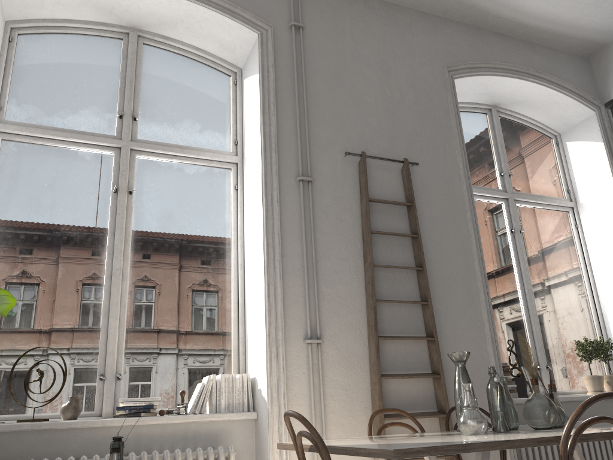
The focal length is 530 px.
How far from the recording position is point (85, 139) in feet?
12.5

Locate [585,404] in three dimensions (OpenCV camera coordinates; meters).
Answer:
(0.96, 0.59, 1.83)

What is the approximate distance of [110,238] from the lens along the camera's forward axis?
12.1 feet

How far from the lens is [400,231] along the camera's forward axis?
4.05 metres

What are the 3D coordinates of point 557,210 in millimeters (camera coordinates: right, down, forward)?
(2639, -253, 5578)

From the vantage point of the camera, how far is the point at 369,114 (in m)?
4.31

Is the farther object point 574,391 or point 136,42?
point 574,391

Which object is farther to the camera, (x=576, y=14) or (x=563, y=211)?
(x=563, y=211)

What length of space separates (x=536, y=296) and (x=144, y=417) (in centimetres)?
371

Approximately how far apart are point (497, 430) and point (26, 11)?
4.11 metres

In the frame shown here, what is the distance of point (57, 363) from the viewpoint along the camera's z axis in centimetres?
311

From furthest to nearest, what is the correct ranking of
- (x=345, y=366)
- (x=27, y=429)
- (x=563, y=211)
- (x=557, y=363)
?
(x=563, y=211) > (x=557, y=363) > (x=345, y=366) > (x=27, y=429)

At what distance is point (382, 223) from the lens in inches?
158

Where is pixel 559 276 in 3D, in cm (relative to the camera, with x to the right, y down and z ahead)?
(251, 41, 526)

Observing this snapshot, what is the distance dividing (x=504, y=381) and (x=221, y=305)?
2010 mm

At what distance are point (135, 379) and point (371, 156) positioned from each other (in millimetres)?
2331

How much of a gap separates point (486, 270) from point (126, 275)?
318 cm

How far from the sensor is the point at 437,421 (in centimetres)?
365

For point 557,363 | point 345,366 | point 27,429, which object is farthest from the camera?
point 557,363

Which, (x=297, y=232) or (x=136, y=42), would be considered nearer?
(x=297, y=232)

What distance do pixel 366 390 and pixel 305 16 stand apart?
3.00m

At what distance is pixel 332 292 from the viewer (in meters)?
3.66

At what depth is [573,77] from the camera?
219 inches
